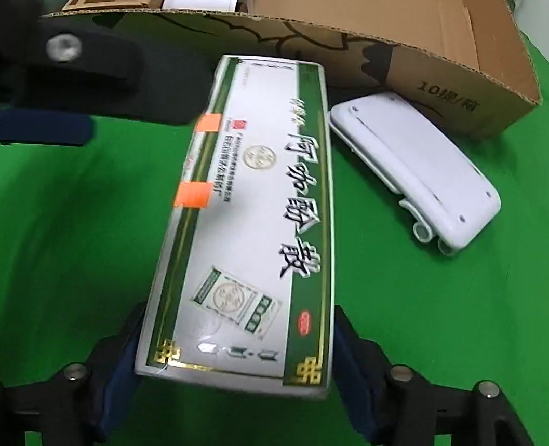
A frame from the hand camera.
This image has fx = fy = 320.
The point at column 429, row 389 lies at roughly 6.9 cm from the camera.
From where the picture was taken, the point at column 383, row 338 is about 13.7 cm away.
The point at column 232, row 141 lies at roughly 12.1 cm from the camera.
From the camera's viewpoint, the closer of the point at column 183, row 360 and the point at column 402, row 97 is the point at column 183, row 360.
